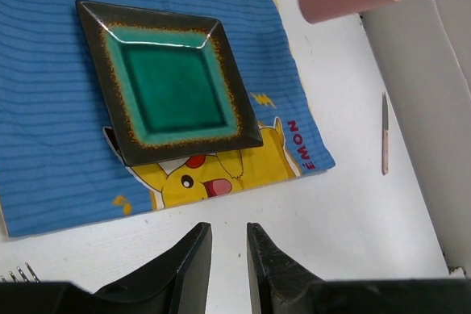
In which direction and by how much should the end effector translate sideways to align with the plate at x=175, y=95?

left by 0.077 m

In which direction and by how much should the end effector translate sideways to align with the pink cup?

right by 0.120 m

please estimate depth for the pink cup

0.442 m

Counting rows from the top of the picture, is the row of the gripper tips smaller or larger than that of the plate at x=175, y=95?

larger

